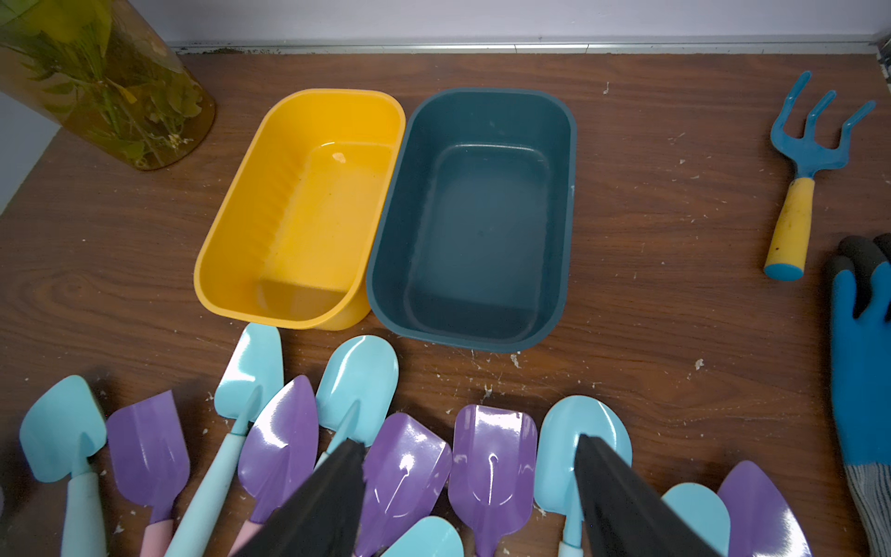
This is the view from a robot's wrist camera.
Forward distance along the tool axis, fingertips to the yellow handle at 784,265?
=> about 197 millimetres
how far to the yellow box at 283,258 from the fingertips
=> about 347 millimetres
How far to the left or right of where the gripper is pointing is the yellow handle at 784,265?
=> 288 millimetres to the right
